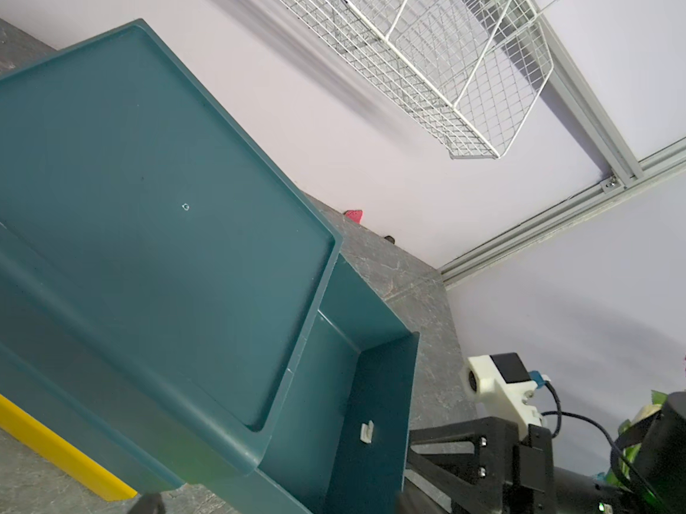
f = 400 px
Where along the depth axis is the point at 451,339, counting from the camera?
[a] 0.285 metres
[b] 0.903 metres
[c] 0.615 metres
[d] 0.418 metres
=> b
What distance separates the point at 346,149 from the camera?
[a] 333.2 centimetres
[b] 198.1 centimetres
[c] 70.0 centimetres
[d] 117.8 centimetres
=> c
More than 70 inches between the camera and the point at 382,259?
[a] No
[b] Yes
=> a
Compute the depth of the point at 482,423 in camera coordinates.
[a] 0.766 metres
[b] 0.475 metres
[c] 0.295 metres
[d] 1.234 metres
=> c
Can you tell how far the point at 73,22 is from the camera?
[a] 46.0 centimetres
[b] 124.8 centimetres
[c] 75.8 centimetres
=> a
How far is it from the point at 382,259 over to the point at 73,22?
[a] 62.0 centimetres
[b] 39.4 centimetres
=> a
